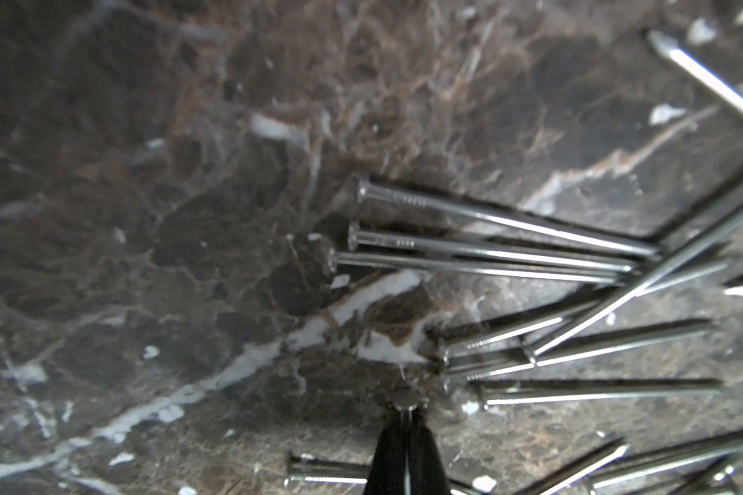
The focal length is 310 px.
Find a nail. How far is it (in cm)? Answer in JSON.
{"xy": [396, 195], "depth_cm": 6.6}
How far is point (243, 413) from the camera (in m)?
0.091
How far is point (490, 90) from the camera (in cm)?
5.9
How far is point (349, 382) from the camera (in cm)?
8.7
